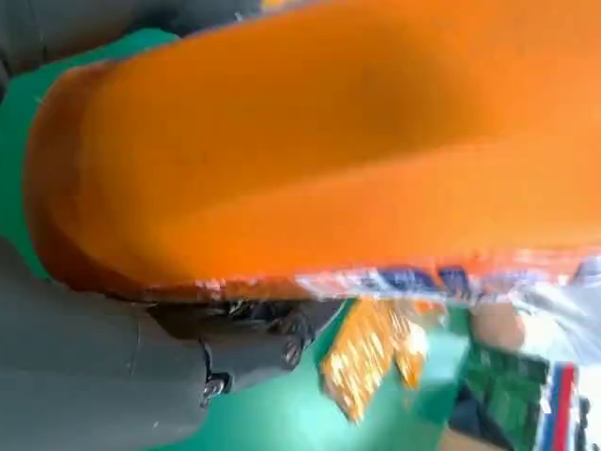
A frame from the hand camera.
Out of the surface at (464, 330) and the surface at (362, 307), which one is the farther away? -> The more distant is the surface at (464, 330).
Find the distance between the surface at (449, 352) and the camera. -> 73.1 cm.
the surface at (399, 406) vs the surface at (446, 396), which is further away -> the surface at (446, 396)
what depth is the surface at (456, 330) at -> Roughly 75.1 cm.
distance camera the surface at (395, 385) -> Depth: 54.9 cm.
